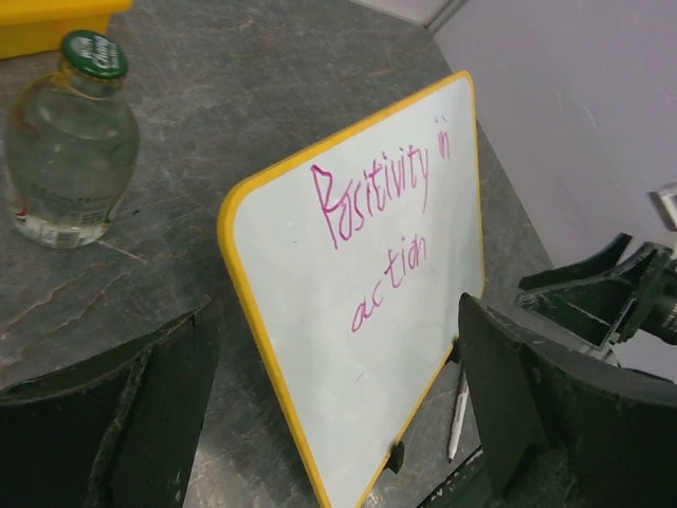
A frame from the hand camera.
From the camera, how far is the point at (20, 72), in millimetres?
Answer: That's 331 millimetres.
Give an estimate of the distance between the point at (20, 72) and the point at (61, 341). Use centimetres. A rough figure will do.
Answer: They're about 22 centimetres apart.
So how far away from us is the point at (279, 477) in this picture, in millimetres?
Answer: Roughly 329 millimetres.
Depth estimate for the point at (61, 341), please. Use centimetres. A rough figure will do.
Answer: Roughly 28 centimetres.
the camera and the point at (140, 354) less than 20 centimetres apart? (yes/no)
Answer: Yes.
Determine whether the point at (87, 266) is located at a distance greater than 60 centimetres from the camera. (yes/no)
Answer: No.
